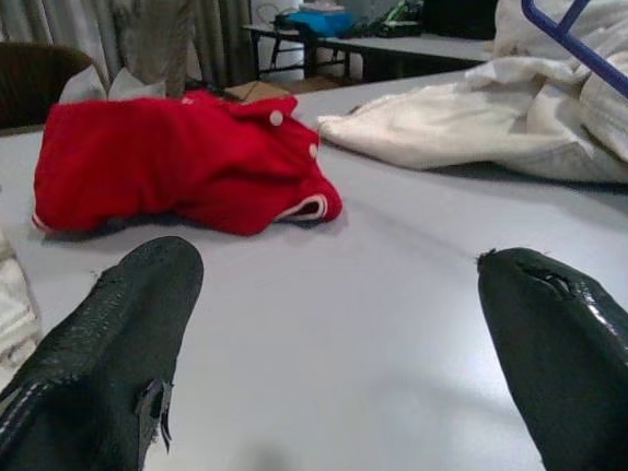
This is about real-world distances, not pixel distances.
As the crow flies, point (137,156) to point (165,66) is 1105 millimeters.
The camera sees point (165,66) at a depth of 1283 millimeters.
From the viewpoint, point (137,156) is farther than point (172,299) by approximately 236 millimeters.
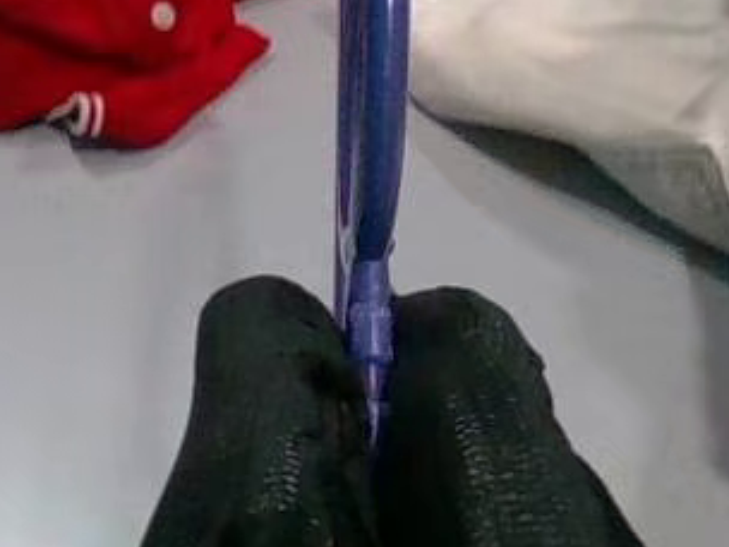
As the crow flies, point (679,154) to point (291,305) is 296 millimeters.
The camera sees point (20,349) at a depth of 295 millimeters.
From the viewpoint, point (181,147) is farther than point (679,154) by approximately 61 millimeters.
